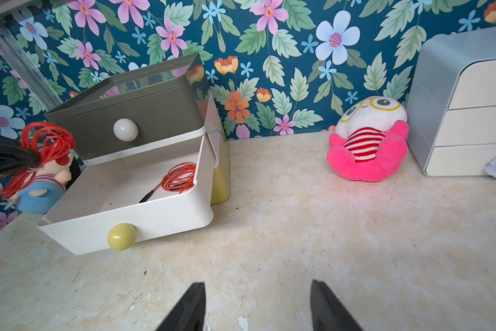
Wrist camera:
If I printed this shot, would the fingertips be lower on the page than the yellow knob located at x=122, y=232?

yes

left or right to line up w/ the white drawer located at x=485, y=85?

right

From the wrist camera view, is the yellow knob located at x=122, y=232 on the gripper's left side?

yes

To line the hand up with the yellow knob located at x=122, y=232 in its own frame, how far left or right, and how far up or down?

left 0.148 metres and down 0.067 metres

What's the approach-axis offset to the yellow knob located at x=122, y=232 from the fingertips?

about 0.115 metres

